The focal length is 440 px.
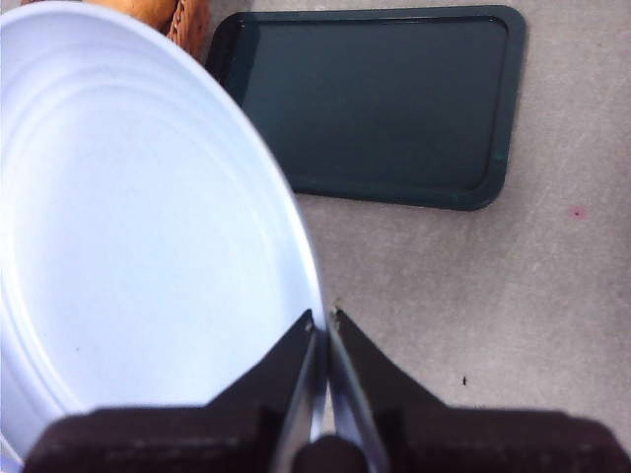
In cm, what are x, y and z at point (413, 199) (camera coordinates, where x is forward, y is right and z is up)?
(32.7, 6.6, 2.6)

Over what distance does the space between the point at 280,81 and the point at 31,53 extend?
259 millimetres

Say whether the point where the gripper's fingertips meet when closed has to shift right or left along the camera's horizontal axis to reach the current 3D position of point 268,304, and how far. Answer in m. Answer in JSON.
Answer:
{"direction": "left", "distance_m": 0.019}

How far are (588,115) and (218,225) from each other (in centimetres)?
28.0

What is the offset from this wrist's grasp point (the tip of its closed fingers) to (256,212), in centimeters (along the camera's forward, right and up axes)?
(1.7, -2.2, 3.4)

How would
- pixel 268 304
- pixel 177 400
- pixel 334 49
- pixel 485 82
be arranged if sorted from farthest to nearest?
pixel 334 49
pixel 485 82
pixel 177 400
pixel 268 304

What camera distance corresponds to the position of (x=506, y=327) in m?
0.293

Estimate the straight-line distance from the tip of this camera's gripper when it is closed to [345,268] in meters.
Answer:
0.201

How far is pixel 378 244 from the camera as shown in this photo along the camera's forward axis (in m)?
0.331

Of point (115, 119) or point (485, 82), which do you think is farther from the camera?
point (485, 82)

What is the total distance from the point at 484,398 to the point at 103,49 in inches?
10.97

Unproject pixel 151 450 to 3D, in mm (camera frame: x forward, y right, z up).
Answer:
(53, -20, -26)

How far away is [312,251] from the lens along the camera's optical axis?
0.394ft

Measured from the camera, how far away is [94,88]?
159mm

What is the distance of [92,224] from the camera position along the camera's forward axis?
0.179 m

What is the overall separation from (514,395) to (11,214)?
290 millimetres

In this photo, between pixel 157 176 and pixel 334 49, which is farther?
pixel 334 49

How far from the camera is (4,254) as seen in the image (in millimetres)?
193

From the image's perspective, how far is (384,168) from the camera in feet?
1.122

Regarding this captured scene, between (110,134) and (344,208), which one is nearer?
(110,134)

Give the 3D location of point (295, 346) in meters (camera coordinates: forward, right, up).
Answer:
(0.104, -0.007, -0.026)

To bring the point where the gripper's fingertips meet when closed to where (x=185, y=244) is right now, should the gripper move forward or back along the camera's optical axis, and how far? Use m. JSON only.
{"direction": "forward", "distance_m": 0.032}

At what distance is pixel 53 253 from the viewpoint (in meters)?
0.188

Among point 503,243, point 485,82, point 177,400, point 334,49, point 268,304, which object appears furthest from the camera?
point 334,49

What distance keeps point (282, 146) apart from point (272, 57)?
90 mm

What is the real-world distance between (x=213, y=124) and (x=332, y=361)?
8.4 cm

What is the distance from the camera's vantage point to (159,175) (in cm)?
16.2
